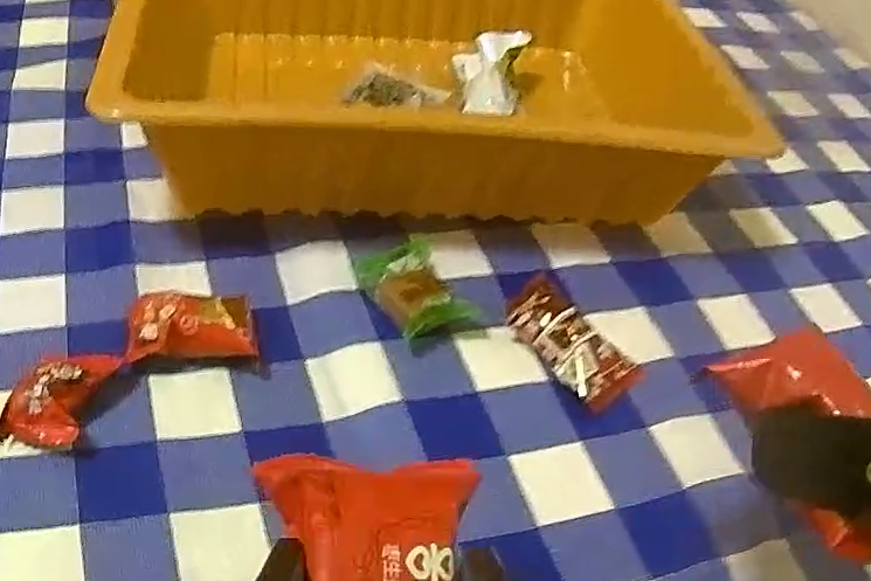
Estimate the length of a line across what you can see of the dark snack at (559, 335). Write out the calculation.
True span ~ 5.0 cm
Endpoints: (518, 295), (619, 393)
Span in the image = sqrt((619 - 518)**2 + (393 - 295)**2) = 141 px
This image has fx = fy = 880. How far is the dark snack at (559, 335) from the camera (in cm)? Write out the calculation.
Distance from the camera = focal length * true span / span in the image = 880 * 5.0 / 141 = 31.2 cm
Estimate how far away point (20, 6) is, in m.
0.455
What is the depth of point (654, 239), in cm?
36.9
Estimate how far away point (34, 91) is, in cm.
39.3
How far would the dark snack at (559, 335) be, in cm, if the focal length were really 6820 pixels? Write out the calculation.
Distance from the camera = focal length * true span / span in the image = 6820 * 5.0 / 141 = 241.8 cm
